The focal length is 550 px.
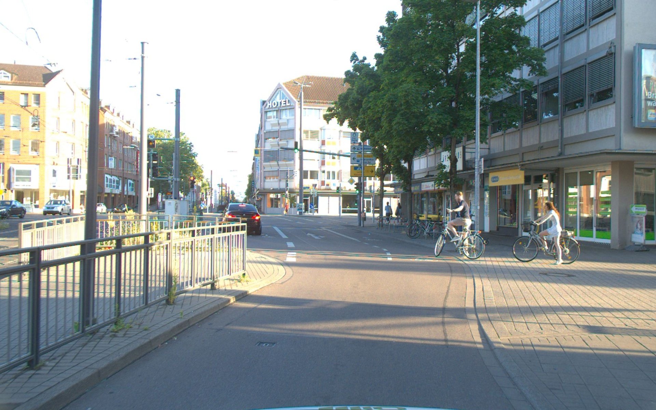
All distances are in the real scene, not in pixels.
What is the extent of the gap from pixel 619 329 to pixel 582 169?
653 inches

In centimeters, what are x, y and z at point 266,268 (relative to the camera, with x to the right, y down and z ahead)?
(-146, 139, 1207)

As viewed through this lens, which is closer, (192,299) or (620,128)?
(192,299)

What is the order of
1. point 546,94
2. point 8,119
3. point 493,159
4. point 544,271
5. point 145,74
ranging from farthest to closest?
point 8,119
point 493,159
point 546,94
point 145,74
point 544,271

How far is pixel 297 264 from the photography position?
13.3 metres

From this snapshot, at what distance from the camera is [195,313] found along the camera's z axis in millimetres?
6874

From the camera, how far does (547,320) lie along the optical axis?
24.3 feet

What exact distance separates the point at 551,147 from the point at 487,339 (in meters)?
19.9

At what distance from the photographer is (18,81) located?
257ft

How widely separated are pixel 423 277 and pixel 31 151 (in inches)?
3153

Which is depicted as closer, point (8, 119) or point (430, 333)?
point (430, 333)

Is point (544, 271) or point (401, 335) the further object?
point (544, 271)

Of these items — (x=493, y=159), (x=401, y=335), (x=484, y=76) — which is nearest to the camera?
(x=401, y=335)

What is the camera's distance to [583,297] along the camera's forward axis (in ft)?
30.9

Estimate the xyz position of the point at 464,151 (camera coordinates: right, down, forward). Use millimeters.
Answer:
(8093, -2986, 34140)

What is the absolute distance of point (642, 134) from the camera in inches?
778

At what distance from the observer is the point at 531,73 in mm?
21287

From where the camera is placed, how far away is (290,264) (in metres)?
13.2

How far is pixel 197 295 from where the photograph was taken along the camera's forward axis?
8.09 metres

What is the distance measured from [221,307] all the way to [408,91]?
14774mm

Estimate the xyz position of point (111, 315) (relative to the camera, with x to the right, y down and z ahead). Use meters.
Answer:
(-2.30, 1.13, 5.73)

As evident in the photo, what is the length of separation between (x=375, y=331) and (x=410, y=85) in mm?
15396

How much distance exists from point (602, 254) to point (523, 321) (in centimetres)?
1225
